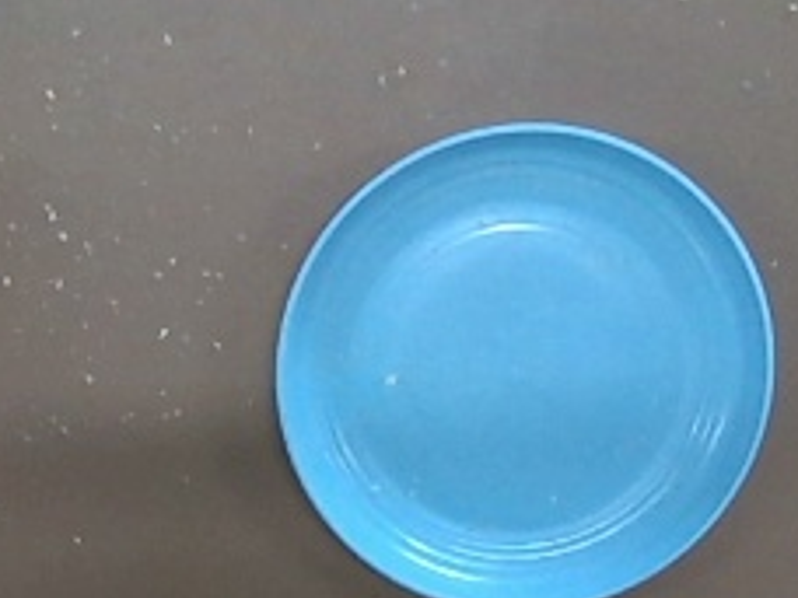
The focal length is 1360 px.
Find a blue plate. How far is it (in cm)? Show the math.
Location: (523, 337)
Endpoints: (278, 368), (771, 368)
Size in pixels = 771 − 278 = 493 px
Real size ≈ 19.7 cm
Depth = focal length × real size ÷ size in pixels = 1360 × 19.7 ÷ 493 = 54.3 cm
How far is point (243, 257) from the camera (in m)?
0.55
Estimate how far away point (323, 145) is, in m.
0.54
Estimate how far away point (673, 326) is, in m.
0.55
